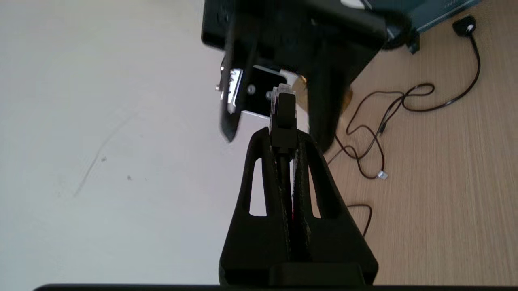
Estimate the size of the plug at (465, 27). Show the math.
True size: about 3.6 cm
Edge pixels: (461, 18), (470, 36)
Apparent size = sqrt((470 - 461)^2 + (36 - 18)^2) = 20 px
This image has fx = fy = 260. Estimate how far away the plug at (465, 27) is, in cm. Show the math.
Depth = focal length * true size / apparent size = 260 * 3.6 / 20 = 46.8 cm
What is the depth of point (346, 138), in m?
0.577
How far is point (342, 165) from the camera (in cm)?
54.2
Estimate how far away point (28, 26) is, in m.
0.411
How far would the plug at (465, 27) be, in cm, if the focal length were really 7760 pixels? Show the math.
Depth = focal length * true size / apparent size = 7760 * 3.6 / 20 = 1396.8 cm
